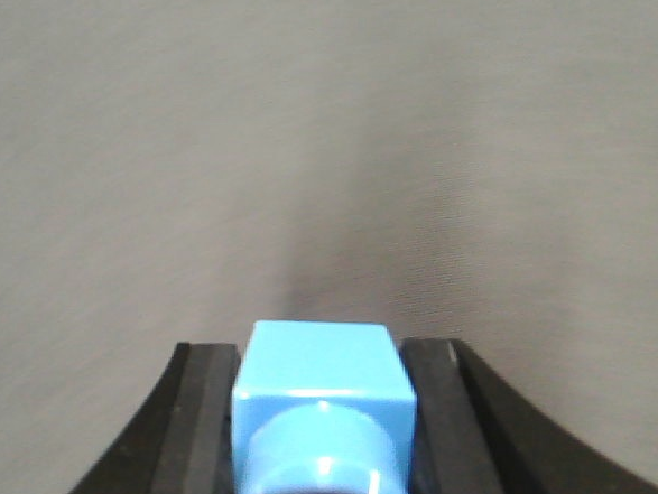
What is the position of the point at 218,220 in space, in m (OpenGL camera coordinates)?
(-0.060, 0.015, -0.299)

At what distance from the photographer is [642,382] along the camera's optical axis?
27.0 cm

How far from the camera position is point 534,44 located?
0.322 m

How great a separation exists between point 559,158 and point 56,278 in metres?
0.276

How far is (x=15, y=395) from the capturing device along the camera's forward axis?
27.6 centimetres

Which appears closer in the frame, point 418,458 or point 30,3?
point 418,458

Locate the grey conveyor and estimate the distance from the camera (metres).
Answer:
(296, 150), 0.309 metres

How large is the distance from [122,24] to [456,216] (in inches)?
9.07

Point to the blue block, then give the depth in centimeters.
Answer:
(317, 369), 9.4 centimeters

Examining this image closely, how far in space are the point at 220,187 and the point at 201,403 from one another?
0.224m

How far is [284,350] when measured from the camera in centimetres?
9.9

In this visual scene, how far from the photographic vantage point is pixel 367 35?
0.328 meters

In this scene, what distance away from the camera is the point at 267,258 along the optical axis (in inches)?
11.53

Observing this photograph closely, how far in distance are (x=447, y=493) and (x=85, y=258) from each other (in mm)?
262

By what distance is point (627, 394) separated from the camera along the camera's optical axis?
0.269 m

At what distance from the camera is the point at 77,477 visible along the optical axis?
265 mm

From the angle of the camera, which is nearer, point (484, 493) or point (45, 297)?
point (484, 493)

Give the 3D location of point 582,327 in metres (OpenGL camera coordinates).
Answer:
(0.124, -0.040, -0.278)

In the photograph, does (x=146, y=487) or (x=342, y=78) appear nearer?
(x=146, y=487)
